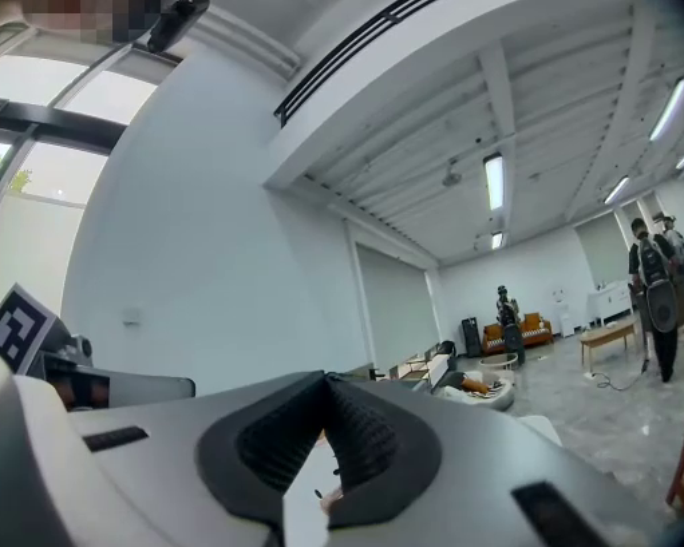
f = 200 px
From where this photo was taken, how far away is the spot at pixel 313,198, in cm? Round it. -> 200 cm
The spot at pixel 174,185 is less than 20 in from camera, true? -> No
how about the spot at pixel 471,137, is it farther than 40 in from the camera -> Yes
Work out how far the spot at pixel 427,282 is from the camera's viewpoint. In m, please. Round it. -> 5.20 m
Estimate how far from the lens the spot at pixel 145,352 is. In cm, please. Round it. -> 68 cm
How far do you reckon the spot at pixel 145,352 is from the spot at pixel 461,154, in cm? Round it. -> 303 cm
